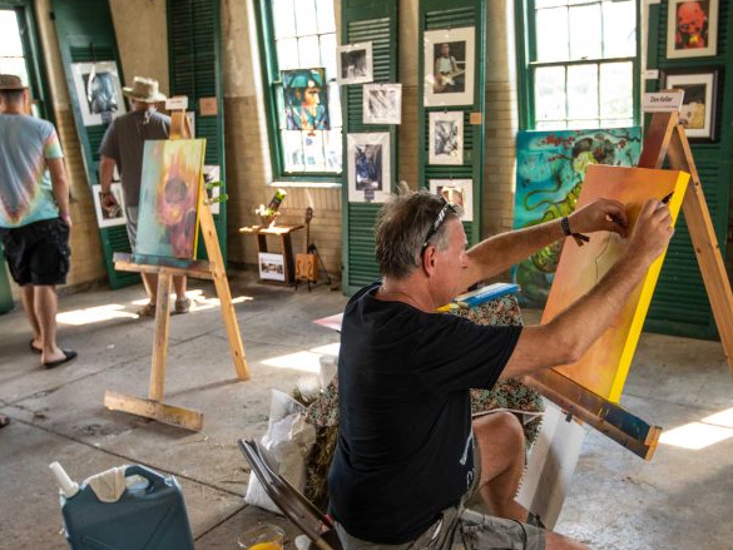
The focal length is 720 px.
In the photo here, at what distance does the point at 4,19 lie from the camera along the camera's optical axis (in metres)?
7.12

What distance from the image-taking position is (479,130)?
5896 mm

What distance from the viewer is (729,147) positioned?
4797mm

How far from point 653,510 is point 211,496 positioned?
81.6 inches

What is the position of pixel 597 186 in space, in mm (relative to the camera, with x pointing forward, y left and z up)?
(2477, -811, 312)

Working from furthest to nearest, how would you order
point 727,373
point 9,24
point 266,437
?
point 9,24
point 727,373
point 266,437

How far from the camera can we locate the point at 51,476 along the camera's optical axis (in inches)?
152

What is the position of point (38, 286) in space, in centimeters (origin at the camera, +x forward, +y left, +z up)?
(539, 233, -9)

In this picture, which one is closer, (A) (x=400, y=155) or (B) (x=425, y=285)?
(B) (x=425, y=285)

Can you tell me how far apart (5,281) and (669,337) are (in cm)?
590

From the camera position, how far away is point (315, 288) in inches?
285

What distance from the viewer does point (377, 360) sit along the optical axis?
1847mm

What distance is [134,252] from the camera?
16.0 ft

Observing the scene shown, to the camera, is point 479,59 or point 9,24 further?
point 9,24

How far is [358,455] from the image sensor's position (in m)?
1.97

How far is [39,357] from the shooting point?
5.73 m

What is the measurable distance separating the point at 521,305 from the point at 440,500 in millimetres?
4173

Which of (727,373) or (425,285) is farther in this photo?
(727,373)

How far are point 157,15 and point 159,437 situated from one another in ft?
17.6

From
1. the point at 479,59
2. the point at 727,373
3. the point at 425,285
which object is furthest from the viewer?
the point at 479,59

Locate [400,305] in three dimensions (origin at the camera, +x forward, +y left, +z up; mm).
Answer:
(1877, -91, -79)

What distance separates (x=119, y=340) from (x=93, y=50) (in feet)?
10.7

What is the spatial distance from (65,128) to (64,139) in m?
0.12
